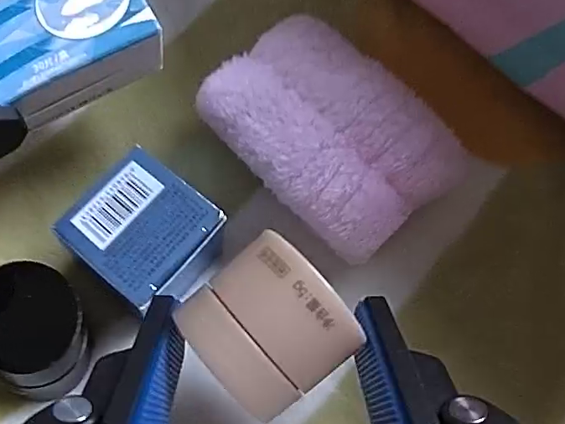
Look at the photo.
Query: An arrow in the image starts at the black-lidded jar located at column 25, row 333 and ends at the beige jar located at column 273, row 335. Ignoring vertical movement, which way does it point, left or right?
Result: Right
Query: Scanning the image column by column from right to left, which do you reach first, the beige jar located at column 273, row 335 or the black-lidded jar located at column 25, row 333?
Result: The beige jar
